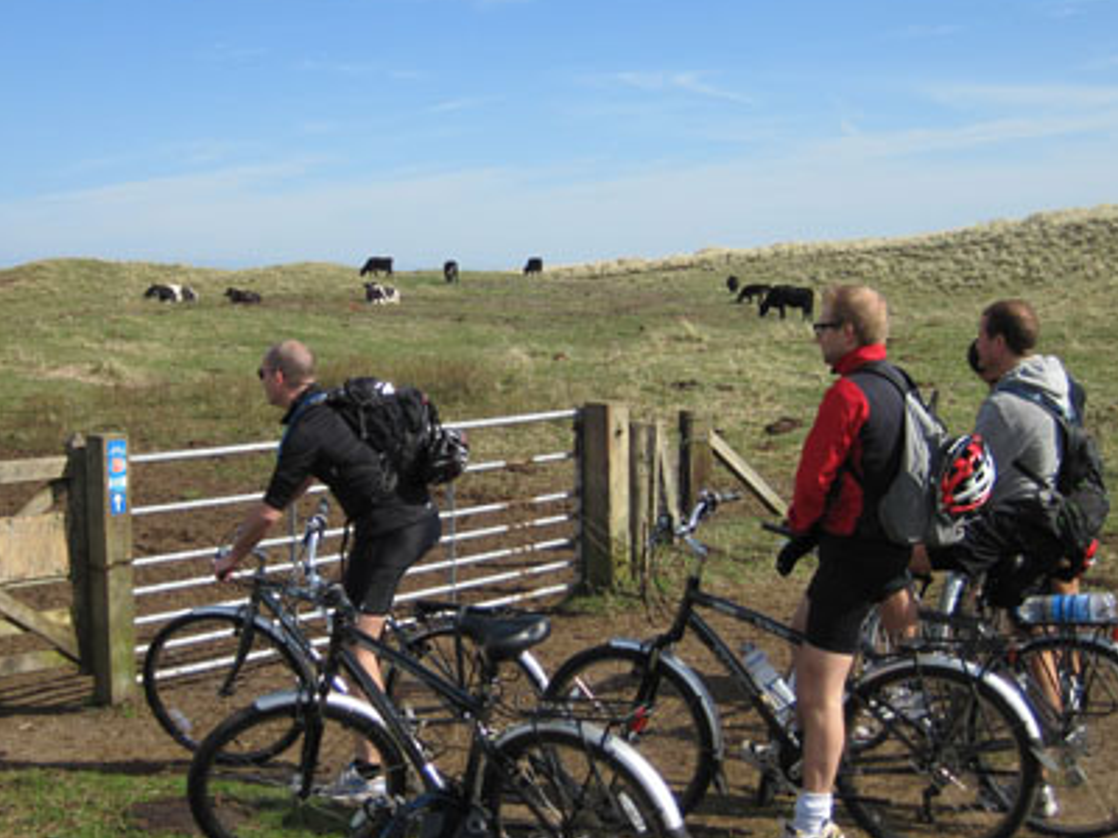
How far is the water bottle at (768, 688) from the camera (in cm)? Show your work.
Endpoints: (745, 646), (791, 718)
True size ≈ 33.1 cm
Size in pixels = √((791 - 745)² + (718 - 646)²) = 85 px
Focal length ≈ 1290 px
Depth = focal length · true size / size in pixels = 1290 · 33.1 / 85 = 502.3 cm
